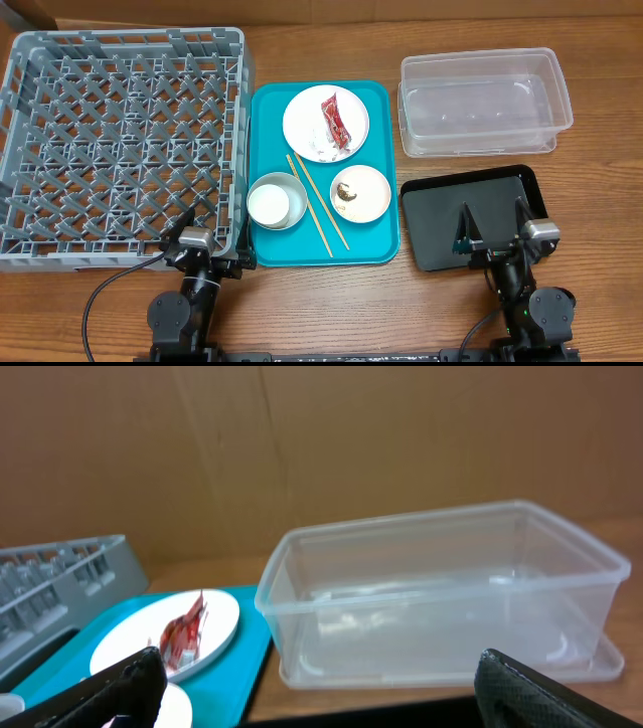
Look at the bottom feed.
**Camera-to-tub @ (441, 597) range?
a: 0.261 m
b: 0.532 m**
a

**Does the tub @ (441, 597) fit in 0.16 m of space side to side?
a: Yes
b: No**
b

